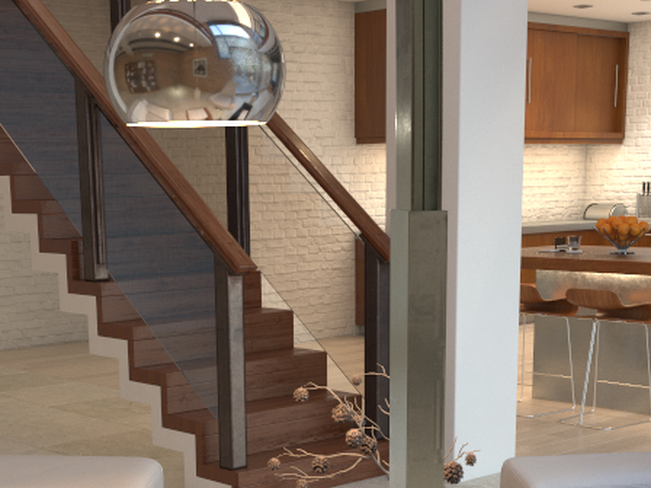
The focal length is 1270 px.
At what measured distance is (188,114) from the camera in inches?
86.3

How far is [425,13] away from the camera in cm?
51

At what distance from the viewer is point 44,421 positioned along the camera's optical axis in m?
7.40

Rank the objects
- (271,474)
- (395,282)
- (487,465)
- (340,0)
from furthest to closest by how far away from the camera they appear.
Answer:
(340,0) > (487,465) > (271,474) > (395,282)

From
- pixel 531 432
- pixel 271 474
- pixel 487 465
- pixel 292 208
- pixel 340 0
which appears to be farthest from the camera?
pixel 340 0

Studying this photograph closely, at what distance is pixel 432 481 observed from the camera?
49 centimetres

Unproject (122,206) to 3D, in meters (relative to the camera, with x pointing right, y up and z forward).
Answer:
(-0.94, 0.16, 5.95)

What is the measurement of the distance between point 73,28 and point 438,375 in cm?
757

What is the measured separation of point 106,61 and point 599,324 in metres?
5.86

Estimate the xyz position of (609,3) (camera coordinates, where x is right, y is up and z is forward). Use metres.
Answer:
(2.46, 2.03, 11.68)

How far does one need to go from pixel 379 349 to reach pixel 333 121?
5.33 m

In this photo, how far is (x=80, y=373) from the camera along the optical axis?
928 cm

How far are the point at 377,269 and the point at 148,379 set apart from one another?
117 cm

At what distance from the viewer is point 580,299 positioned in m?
7.16

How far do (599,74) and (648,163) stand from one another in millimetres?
995

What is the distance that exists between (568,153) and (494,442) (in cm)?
778

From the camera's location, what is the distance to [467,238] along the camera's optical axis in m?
5.77

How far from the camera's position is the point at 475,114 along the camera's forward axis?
5777 mm

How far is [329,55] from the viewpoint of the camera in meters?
11.0

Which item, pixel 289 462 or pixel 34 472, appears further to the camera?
pixel 289 462

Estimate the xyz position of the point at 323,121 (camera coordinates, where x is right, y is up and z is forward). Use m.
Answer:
(-0.02, 1.00, 11.02)

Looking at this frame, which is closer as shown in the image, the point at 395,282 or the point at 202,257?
the point at 395,282

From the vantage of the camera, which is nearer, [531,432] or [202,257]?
[202,257]
